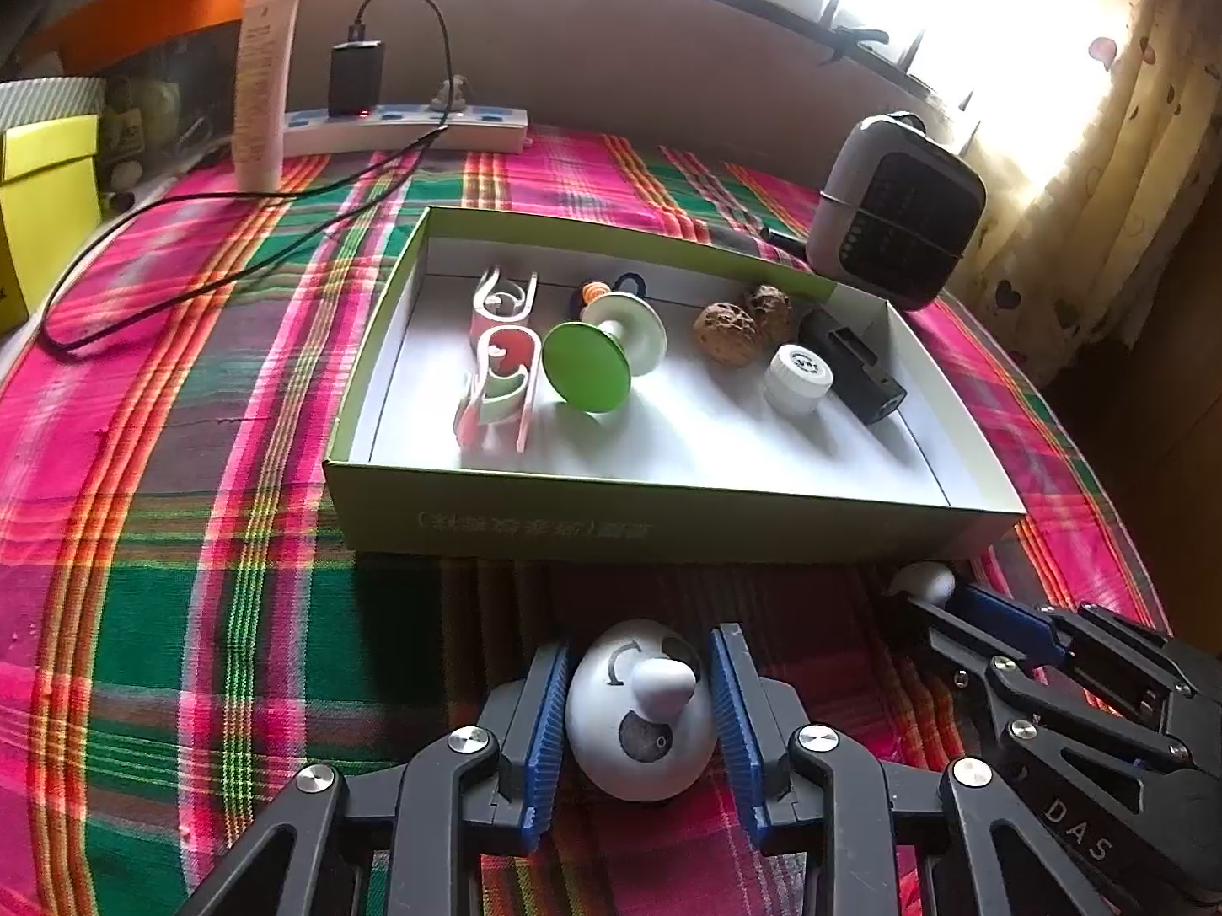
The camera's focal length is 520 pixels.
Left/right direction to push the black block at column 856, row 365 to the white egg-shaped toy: left.
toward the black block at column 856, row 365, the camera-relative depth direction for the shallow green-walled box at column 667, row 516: farther
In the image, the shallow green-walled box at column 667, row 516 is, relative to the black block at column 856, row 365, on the left.
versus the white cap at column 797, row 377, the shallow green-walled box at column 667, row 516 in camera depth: closer
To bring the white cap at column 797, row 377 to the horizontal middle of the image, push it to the left.
